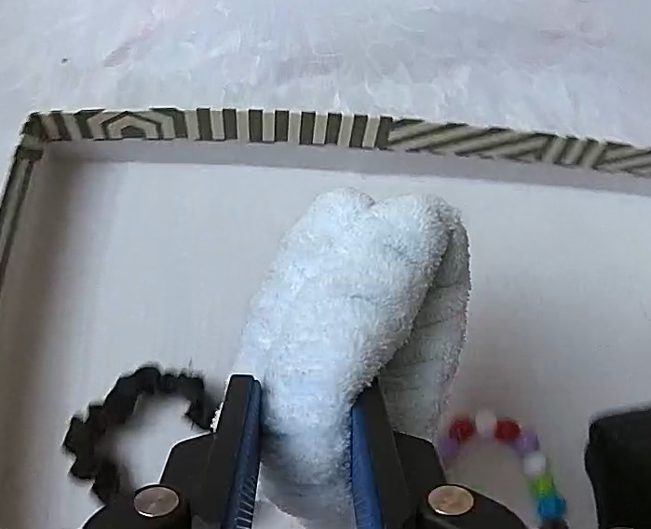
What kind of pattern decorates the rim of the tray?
Dark and cream geometric stripes

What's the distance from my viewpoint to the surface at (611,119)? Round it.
28 cm

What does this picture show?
A gripper holds a fluffy pale blue cloth item over a white tray that also contains a black scrunchie, a colourful beaded band and a partly visible black object.

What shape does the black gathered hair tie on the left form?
A curved ring or C shape

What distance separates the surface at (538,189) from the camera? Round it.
25 cm

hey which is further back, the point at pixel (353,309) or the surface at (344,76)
The surface at (344,76)

